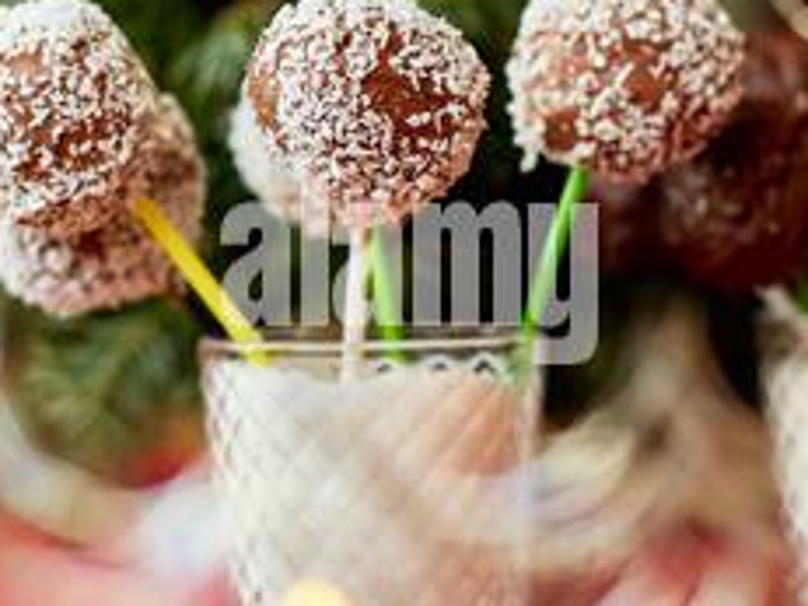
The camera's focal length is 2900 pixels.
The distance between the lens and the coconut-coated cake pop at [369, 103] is 584 millimeters.
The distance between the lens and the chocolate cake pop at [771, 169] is 679 millimeters.
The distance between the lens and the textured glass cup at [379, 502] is 647 millimeters.
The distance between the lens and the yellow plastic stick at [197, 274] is 662 millimeters.
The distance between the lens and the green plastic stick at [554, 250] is 656 millimeters.
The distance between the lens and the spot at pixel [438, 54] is 590 millimeters.
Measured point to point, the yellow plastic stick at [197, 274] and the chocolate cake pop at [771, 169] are 136 millimeters apart.
